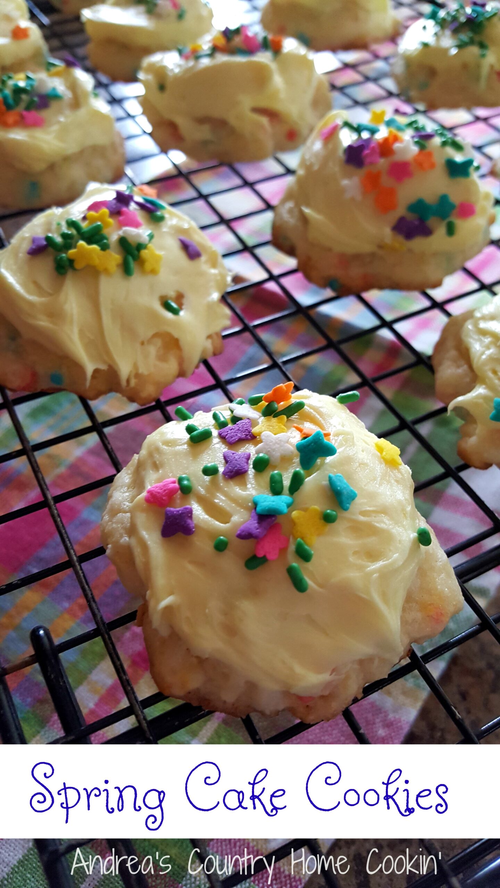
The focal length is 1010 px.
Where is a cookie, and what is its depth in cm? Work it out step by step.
Position in the image: (275, 556)
Endpoints: (131, 463), (422, 641)
Size in pixels = sqrt((422 - 131)**2 + (641 - 463)**2) = 341 px
Actual size ~ 5.4 cm
Distance from the camera = focal length * actual size / size in pixels = 1010 * 5.4 / 341 = 16.0 cm
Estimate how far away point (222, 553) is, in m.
0.158
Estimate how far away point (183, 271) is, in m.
0.211
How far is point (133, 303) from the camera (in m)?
0.200
